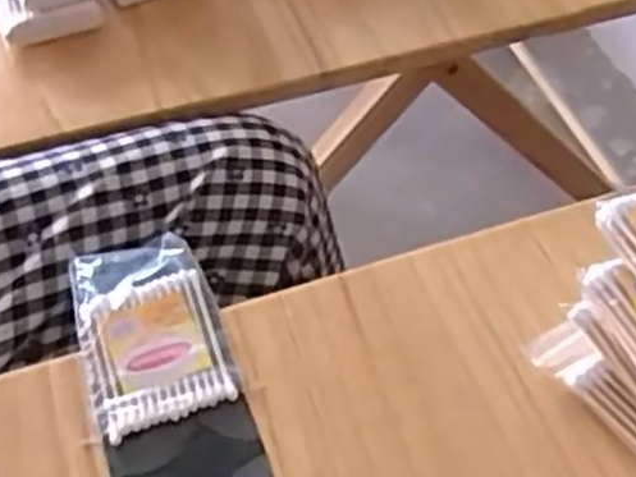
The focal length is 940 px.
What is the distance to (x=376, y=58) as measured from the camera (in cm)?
54.7

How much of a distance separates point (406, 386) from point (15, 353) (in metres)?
0.184

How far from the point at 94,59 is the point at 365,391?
0.889ft

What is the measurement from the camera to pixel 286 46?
558 mm

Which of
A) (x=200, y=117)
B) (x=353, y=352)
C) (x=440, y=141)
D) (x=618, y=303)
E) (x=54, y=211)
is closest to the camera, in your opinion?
(x=618, y=303)

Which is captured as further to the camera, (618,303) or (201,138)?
(201,138)

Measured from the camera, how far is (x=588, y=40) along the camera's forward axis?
1288mm

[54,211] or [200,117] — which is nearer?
[54,211]

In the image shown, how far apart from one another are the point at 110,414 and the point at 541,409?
0.603 feet

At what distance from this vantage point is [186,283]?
0.443 m

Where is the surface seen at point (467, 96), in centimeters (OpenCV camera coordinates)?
(13.2, -12.6, 83.3)

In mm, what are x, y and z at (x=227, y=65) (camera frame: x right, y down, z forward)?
(-52, -99, 543)

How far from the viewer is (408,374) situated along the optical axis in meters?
0.414

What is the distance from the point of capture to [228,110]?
1.752 feet

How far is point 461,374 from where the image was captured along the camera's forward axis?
16.32 inches

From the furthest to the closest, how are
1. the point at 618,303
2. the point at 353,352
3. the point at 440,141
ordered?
1. the point at 440,141
2. the point at 353,352
3. the point at 618,303

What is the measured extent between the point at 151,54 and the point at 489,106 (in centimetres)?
38.5

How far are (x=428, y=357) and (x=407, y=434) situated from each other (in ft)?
0.125

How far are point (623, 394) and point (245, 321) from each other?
168mm

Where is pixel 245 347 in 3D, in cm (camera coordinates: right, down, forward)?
(-3.3, 4.9, 42.2)

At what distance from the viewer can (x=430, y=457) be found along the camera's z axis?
393mm

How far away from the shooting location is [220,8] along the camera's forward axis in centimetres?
58.7

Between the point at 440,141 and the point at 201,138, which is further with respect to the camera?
the point at 440,141
